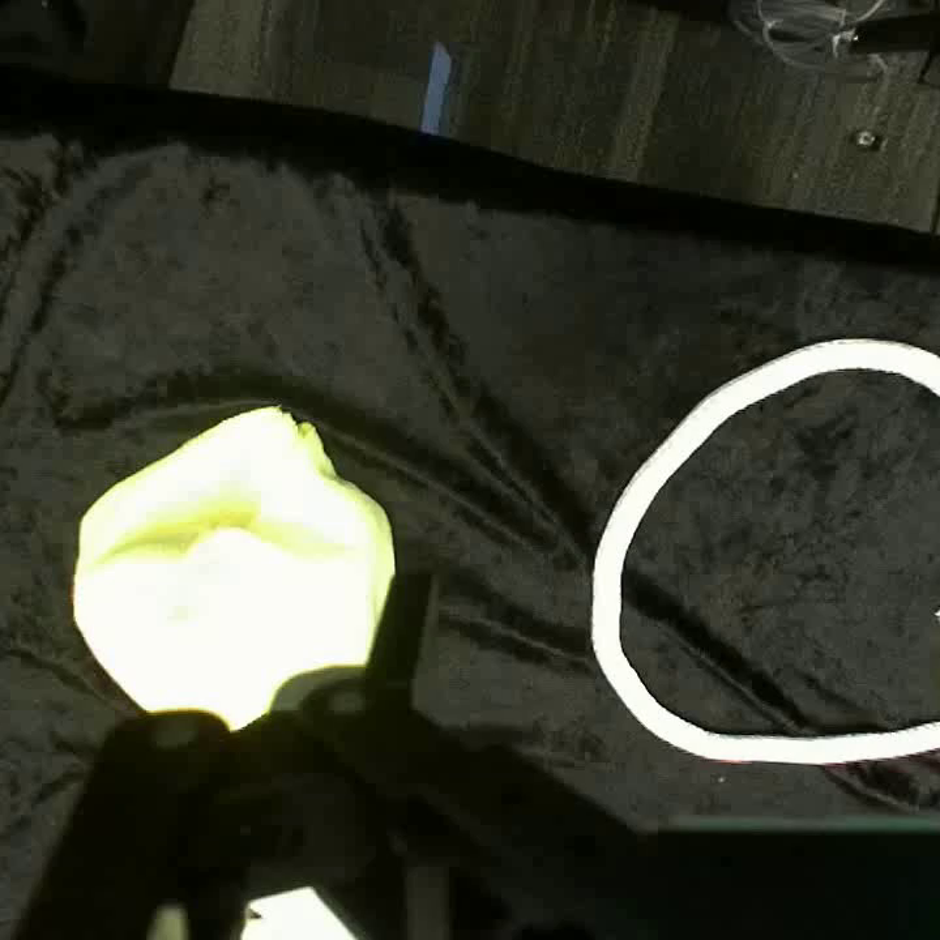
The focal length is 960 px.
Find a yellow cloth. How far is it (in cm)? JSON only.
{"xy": [235, 556], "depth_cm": 42.1}
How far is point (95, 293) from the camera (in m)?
0.43
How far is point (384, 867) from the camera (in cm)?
10.3
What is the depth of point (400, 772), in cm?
9.7
